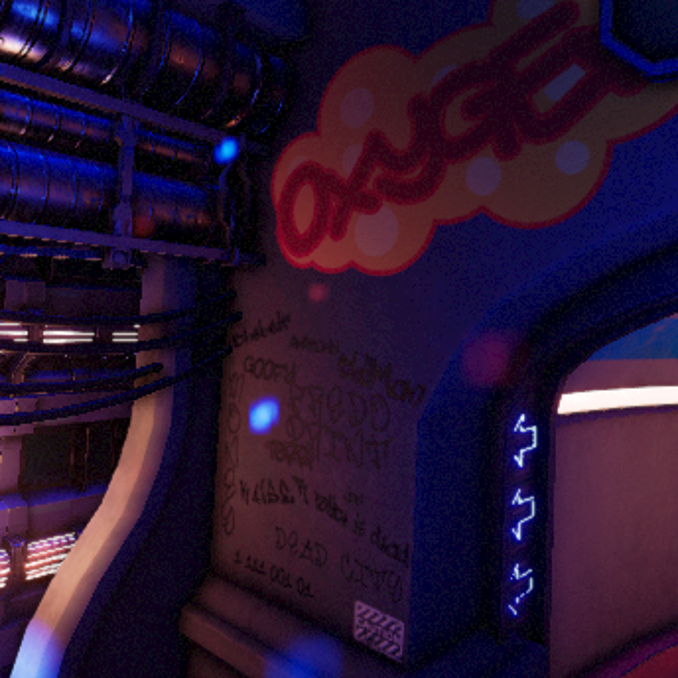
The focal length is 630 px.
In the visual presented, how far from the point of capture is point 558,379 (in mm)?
13868

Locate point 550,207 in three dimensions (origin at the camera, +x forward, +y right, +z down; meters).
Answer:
(9.12, 2.87, -1.87)

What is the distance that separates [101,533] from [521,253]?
852cm

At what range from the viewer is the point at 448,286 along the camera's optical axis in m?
10.0

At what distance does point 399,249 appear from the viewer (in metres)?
10.5

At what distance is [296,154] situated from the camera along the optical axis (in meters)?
11.8

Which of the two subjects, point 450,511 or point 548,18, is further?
point 450,511

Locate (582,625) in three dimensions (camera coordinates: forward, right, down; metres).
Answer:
(17.90, 5.87, 6.99)

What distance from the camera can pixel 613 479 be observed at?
18788 mm

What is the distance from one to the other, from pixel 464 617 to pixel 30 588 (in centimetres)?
906

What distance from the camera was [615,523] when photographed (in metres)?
19.0

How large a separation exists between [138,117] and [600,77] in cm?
676

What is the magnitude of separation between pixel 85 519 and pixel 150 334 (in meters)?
5.30

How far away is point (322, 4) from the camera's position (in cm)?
1140

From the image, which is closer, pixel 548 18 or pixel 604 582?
pixel 548 18

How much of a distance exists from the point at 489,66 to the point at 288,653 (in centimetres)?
1017

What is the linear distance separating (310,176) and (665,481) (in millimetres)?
15210

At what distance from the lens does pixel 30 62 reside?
8.31m

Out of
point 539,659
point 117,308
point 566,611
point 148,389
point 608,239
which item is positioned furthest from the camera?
point 566,611

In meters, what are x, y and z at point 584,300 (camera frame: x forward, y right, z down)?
(11.44, 4.05, -0.74)

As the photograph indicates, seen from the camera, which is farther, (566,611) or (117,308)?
(566,611)

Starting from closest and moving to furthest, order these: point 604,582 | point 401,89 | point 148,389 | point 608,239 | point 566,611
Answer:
point 608,239 → point 401,89 → point 148,389 → point 566,611 → point 604,582

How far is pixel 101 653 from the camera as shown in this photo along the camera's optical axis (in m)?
11.3
